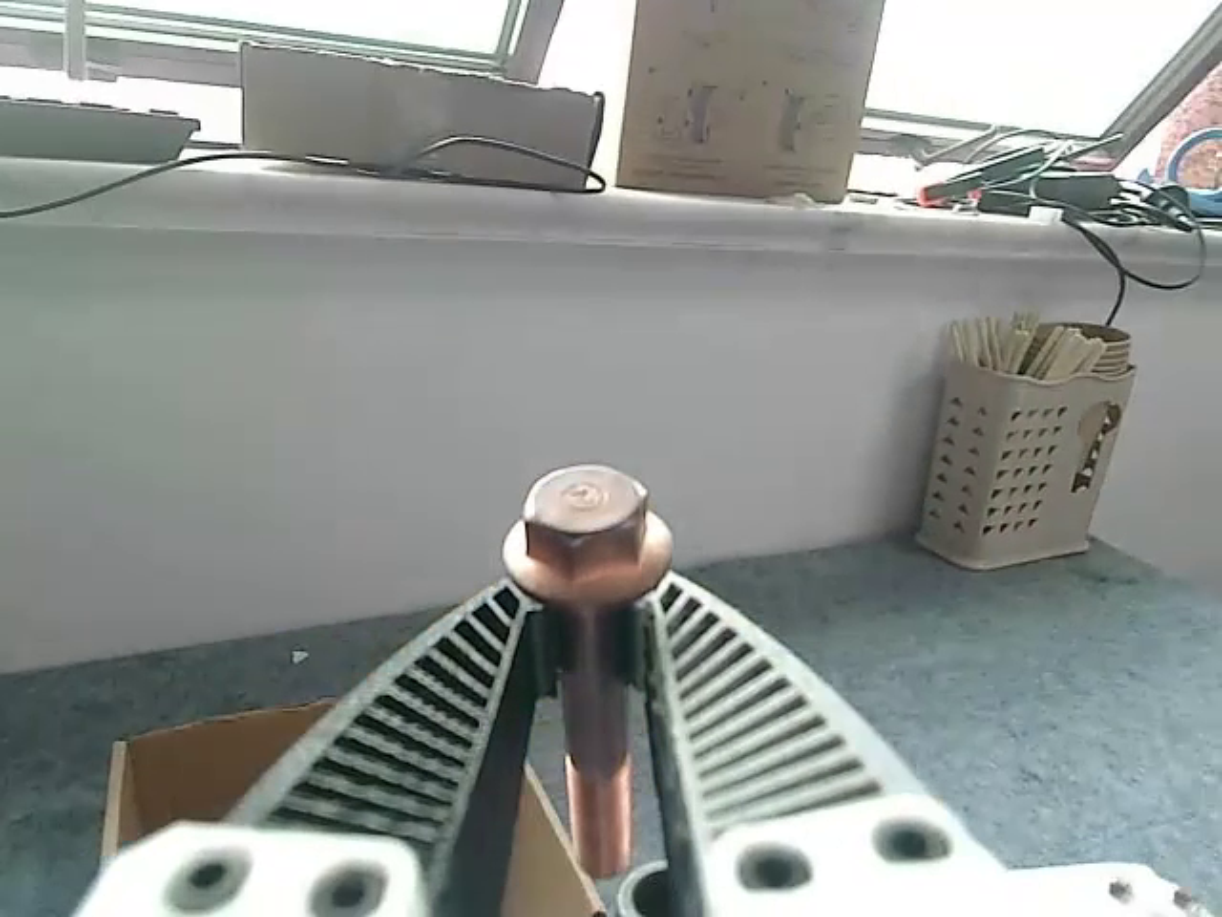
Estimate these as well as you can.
1. Does the width of the slotted beige holder exceed 3 inches? Yes or no?
Yes.
2. Which has more distance from the camera: the slotted beige holder or the copper bolt? Answer in a sentence.
Of the pair the copper bolt and the slotted beige holder, the one farther out is the slotted beige holder.
